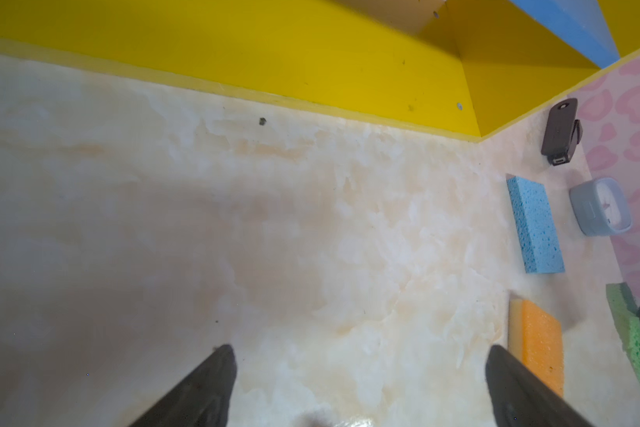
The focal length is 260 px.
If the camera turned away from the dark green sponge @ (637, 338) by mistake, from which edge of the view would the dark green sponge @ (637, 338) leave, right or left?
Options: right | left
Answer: right
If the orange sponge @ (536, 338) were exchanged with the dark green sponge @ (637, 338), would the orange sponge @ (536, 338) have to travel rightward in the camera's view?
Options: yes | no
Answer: yes
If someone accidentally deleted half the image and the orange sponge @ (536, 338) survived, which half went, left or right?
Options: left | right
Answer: left
